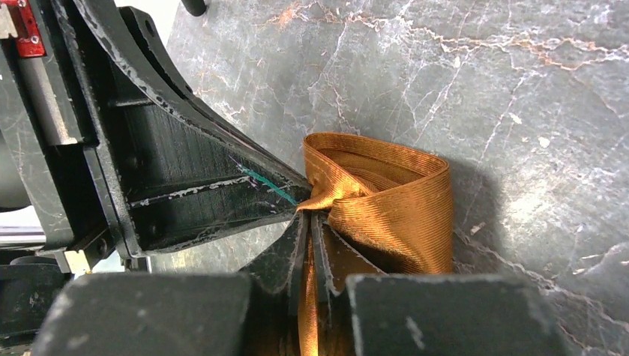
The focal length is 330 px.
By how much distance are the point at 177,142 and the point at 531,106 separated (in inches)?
4.92

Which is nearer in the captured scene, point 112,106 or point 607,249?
point 607,249

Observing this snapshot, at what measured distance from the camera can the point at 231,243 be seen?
0.24m

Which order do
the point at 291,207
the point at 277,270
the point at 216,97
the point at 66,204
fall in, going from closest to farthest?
the point at 277,270, the point at 66,204, the point at 291,207, the point at 216,97

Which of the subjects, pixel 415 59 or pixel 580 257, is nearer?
pixel 580 257

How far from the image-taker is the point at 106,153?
116 millimetres

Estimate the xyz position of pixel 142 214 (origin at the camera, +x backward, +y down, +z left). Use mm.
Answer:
(-131, 15, 70)

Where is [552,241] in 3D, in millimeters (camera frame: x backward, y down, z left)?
(-89, 18, -66)

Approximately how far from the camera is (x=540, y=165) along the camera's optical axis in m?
0.09

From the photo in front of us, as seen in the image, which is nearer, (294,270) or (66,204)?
(294,270)

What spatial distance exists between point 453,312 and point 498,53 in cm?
10.1

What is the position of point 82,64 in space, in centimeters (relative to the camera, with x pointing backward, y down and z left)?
(-10.7, -3.8, 7.8)

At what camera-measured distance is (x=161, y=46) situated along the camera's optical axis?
0.481ft

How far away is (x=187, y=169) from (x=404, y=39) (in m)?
0.10

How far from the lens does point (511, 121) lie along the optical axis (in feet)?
0.33

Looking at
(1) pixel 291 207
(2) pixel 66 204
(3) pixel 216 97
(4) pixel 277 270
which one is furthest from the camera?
(3) pixel 216 97

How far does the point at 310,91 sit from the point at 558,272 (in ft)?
0.45

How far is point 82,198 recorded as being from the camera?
0.393 feet

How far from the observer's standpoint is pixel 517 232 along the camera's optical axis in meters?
0.10

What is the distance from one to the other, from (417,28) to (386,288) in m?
0.12

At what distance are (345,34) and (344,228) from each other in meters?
0.10

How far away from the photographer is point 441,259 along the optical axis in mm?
106

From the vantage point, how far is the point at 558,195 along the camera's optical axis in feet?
0.29
